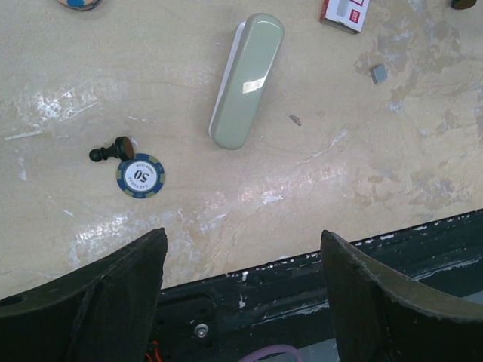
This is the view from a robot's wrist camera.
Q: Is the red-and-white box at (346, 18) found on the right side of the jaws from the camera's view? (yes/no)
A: yes
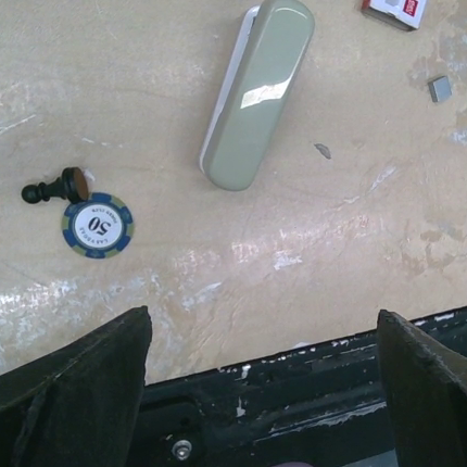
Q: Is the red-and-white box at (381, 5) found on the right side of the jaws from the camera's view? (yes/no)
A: yes
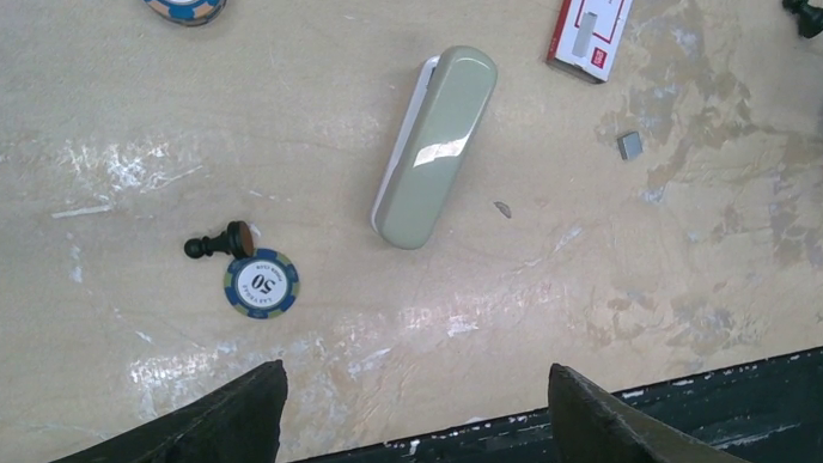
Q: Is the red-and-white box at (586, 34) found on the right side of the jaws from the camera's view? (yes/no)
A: yes
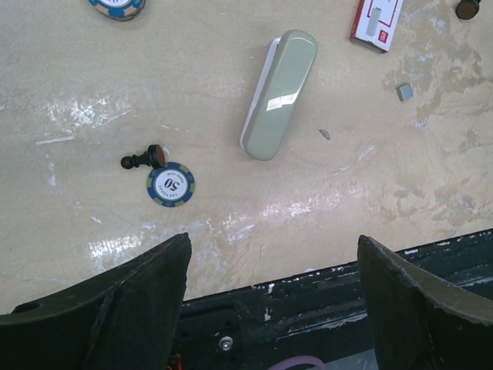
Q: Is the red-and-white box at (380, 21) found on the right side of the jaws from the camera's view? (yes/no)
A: yes
